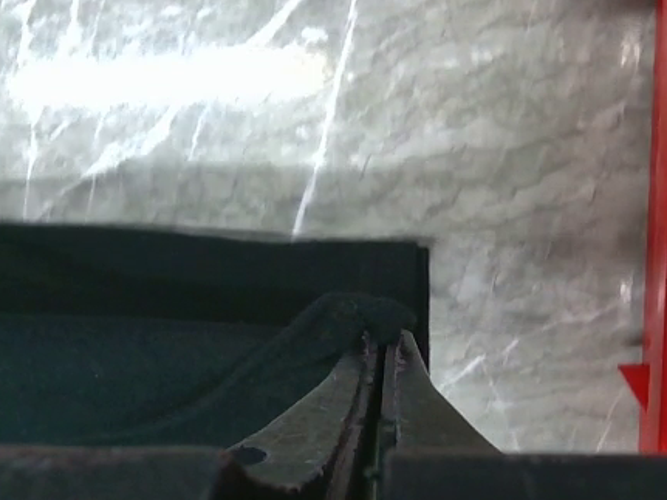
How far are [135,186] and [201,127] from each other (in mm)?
35

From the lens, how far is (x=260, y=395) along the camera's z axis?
0.784ft

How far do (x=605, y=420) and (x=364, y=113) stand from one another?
0.150 meters

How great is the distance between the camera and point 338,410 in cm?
9.3

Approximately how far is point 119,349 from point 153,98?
0.320 ft

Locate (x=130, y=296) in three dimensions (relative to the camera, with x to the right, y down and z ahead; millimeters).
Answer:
(-79, 18, 249)

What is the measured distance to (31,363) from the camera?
0.257m

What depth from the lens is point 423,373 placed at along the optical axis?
0.110 meters

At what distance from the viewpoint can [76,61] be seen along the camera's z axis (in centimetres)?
23.3

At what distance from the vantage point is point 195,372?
0.799ft

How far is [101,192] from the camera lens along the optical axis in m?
0.244

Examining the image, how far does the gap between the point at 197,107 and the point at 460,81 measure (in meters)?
0.095

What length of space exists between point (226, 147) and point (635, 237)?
15.3cm

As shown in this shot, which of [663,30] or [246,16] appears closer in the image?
[663,30]

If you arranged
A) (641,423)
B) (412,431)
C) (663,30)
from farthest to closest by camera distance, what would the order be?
1. (641,423)
2. (663,30)
3. (412,431)

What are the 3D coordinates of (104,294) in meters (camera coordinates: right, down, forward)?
(-0.089, 0.018, 0.251)

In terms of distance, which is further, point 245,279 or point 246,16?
point 245,279

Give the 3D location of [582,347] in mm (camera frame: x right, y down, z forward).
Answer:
(95, 37, 222)

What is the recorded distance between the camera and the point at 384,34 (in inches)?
8.29

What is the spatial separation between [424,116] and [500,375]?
4.05 inches

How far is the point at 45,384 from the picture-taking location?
0.844 ft

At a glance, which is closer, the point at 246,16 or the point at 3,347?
the point at 246,16

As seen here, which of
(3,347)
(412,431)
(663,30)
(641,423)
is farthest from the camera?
(3,347)
